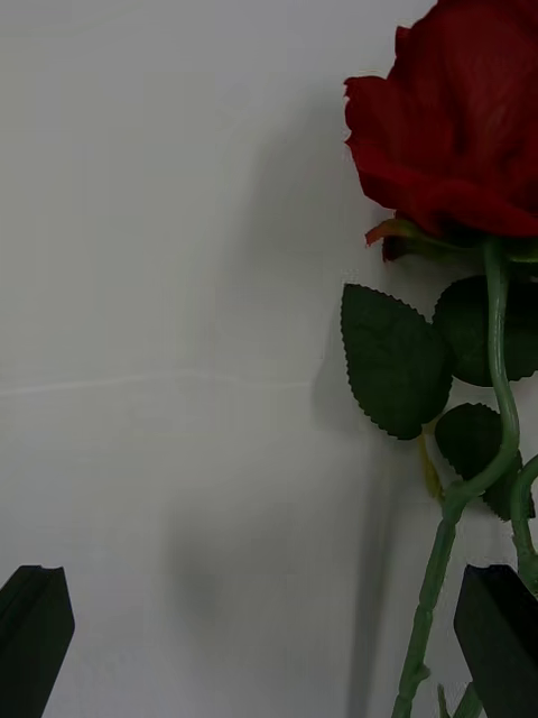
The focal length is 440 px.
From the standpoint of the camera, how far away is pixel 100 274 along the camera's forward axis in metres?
0.155

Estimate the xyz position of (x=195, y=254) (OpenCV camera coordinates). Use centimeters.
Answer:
(-2.5, -3.7, 15.6)

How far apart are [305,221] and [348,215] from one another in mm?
16

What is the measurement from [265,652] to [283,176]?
174 millimetres

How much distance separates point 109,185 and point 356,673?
0.659 feet

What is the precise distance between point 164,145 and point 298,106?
0.050m

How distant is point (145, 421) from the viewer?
0.157 metres

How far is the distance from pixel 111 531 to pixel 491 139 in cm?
16.6

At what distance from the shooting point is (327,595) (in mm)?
162

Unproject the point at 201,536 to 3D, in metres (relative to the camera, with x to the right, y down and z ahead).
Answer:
(-0.024, 0.065, 0.159)

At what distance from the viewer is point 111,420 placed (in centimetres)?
15.6

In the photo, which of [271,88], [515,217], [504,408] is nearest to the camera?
[515,217]

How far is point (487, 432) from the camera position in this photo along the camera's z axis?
0.486 ft

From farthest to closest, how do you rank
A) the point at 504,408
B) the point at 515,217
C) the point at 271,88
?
the point at 271,88 → the point at 504,408 → the point at 515,217

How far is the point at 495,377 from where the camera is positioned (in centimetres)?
12.7

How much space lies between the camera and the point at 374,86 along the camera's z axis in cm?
11.8

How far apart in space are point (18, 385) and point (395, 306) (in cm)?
13.4

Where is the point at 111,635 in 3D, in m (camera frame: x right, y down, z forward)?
(-0.057, 0.101, 0.159)

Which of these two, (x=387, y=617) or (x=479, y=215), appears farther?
(x=387, y=617)

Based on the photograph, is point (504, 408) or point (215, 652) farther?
point (215, 652)

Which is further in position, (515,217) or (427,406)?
(427,406)

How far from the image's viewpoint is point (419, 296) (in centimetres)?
15.9

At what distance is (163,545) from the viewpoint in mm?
159
